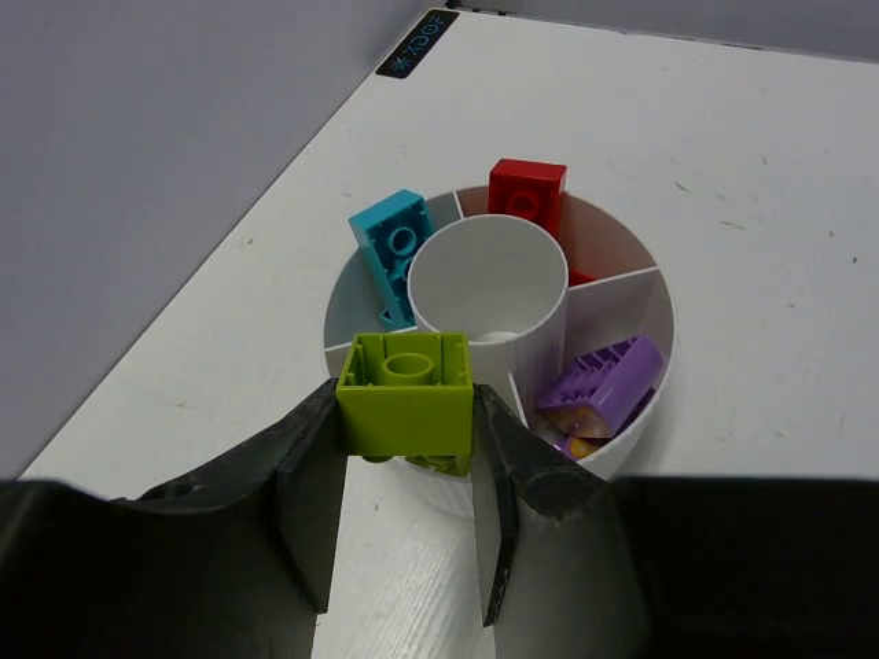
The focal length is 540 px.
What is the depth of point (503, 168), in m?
0.24
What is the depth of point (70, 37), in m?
0.28
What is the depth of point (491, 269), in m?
0.23
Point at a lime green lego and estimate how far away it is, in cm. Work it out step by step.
Pixel: (404, 391)
Endpoints: (337, 396), (473, 396)
Size in pixels = 473 − 337 = 136 px
True size ≈ 3.2 cm
Depth = focal length × true size / size in pixels = 540 × 3.2 / 136 = 12.7 cm
